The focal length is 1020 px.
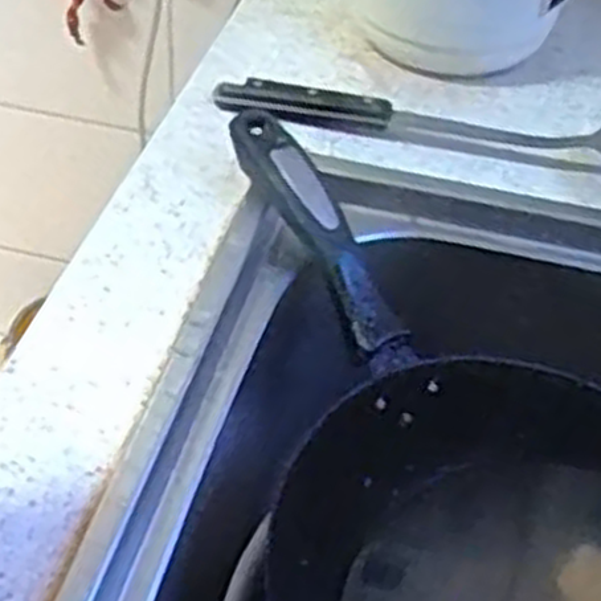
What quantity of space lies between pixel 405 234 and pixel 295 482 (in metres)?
0.19

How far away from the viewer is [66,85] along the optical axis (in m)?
1.24

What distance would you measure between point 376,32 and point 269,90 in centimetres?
12.4

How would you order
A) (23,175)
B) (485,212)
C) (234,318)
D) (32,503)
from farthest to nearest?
(23,175) → (485,212) → (234,318) → (32,503)

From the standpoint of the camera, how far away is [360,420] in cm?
56.2

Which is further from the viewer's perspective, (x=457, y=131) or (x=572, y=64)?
(x=572, y=64)

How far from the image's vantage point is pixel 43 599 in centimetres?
41.8

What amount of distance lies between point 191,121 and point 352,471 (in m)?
0.27

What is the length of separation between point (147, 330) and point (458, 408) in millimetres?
191

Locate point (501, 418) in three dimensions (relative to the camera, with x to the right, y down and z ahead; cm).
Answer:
(12.2, 7.2, 62.0)

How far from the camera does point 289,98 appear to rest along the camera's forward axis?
2.266ft

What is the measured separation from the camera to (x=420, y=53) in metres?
0.75

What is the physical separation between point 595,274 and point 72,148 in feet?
2.78

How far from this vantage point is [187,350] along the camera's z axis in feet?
1.73

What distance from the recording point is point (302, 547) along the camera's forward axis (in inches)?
20.71

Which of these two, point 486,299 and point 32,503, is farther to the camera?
point 486,299

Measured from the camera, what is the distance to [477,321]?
66.0 cm

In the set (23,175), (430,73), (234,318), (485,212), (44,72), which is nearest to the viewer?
(234,318)

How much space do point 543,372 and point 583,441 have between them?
5.7cm

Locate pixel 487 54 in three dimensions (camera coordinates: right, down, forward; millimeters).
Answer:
(138, -181, 764)

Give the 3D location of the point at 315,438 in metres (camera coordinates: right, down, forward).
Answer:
(0.008, 0.074, 0.542)

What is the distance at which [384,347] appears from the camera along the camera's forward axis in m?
0.58
